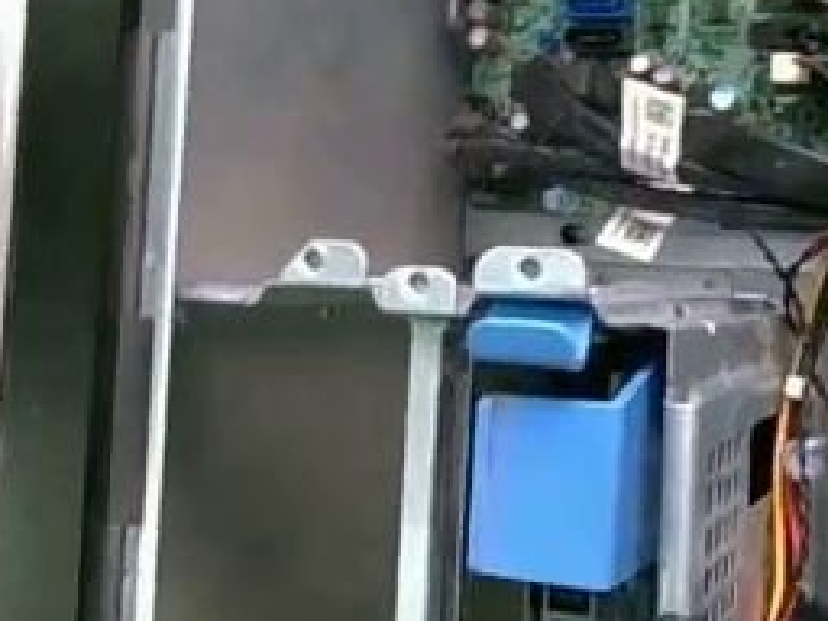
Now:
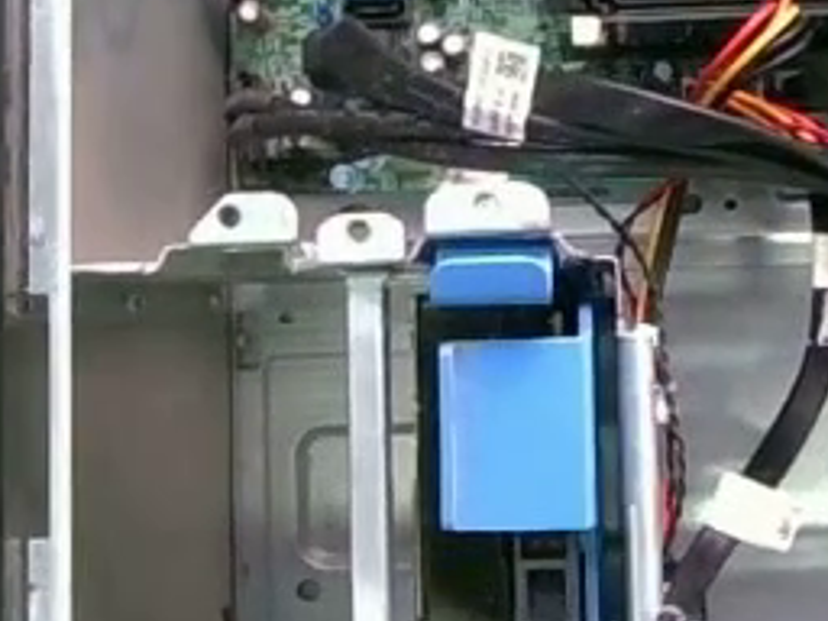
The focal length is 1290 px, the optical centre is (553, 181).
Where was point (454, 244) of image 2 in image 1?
[505, 302]
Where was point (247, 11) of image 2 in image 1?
[476, 37]
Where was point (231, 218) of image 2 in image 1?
[314, 261]
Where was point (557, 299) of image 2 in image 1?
[593, 365]
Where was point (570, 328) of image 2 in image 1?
[617, 390]
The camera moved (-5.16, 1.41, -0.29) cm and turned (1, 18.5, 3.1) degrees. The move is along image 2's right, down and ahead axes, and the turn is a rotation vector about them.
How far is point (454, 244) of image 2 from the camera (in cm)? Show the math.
Match in image 1: (505, 302)
Lens distortion: small
Without the rotation = (505, 302) rotated by (-1, -18.5, -3.1) degrees = (75, 348)
Shift in x = 75 - 454 = -379 px
Pixels from centre = 75 - 553 = -478 px
Depth = (focal length · move right - pixels from centre · move ahead) / shift = (1290 · (-5.16) - (-478) · (-0.29)) / (-379) = (-6656.4 - 138.62) / (-379) = -6795.02 / (-379) = 17.9 cm
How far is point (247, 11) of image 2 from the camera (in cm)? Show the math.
Match in image 1: (476, 37)
Lens distortion: small
Without the rotation = (476, 37) rotated by (-1, -18.5, -3.1) degrees = (27, 66)
Shift in x = 27 - 247 = -220 px
Pixels from centre = 27 - 553 = -526 px
Depth = (focal length · move right - pixels from centre · move ahead) / shift = (1290 · (-5.16) - (-526) · (-0.29)) / (-220) = (-6656.4 - 152.54) / (-220) = -6808.94 / (-220) = 30.9 cm
